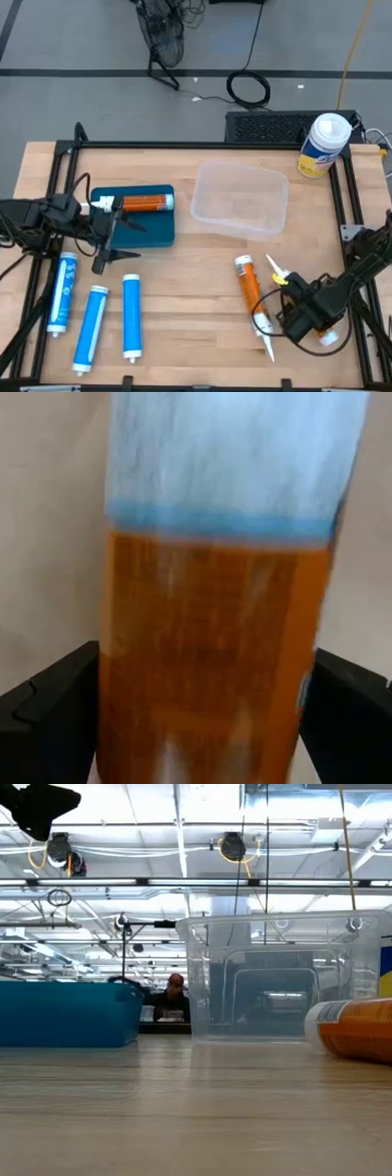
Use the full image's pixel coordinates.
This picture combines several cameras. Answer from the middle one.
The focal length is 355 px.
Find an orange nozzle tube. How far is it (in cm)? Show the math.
Pixel: (208, 653)
Edges: (107, 583), (324, 591)
Span in pixels = sqrt((324 - 107)^2 + (591 - 583)^2) = 217 px
True span ≈ 4.4 cm
Depth = focal length * true span / span in pixels = 355 * 4.4 / 217 = 7.2 cm
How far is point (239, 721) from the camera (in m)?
0.069
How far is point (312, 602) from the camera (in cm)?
7.0
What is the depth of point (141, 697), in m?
0.070
